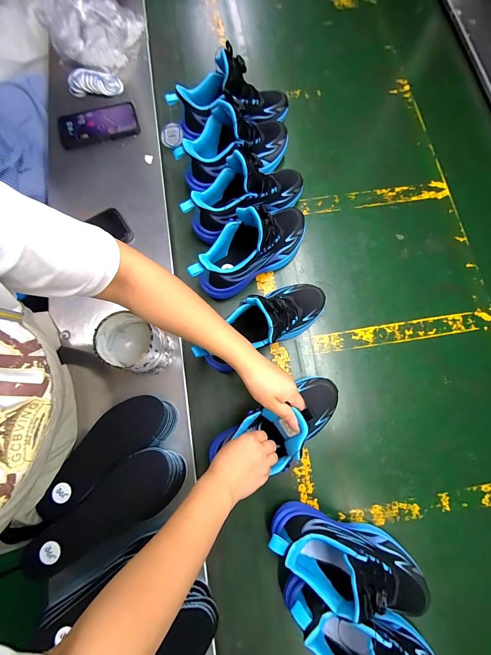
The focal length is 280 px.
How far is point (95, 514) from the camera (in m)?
0.381
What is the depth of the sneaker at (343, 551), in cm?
39.0
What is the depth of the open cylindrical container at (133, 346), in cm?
43.9
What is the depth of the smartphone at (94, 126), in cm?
60.2
